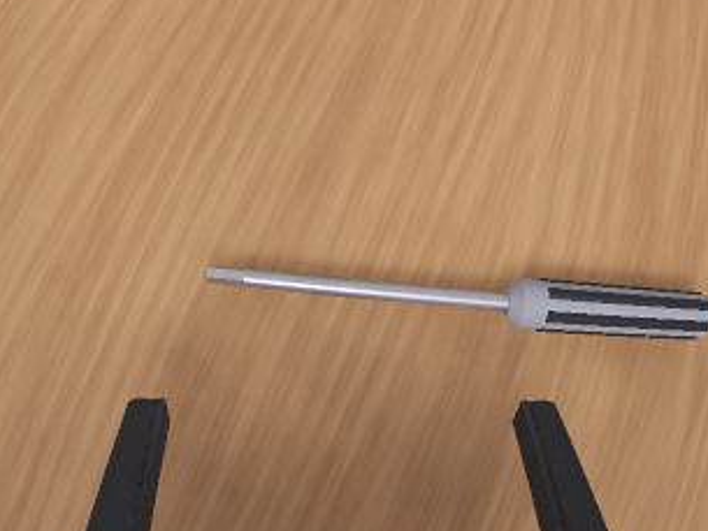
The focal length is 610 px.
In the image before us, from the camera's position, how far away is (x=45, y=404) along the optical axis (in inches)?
5.93

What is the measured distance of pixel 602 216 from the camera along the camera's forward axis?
17.9 centimetres

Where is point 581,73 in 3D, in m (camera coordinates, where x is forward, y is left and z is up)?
(0.189, -0.078, 0.064)

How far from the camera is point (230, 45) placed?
177 mm

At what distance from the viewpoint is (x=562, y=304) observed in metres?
0.157

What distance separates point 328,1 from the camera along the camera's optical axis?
18.4cm

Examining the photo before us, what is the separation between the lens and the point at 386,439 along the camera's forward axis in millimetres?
159

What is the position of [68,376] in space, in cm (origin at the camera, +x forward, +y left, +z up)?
(15.3, 7.8, -3.2)

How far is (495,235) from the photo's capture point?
174 mm

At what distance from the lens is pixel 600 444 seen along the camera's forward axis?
0.165 m
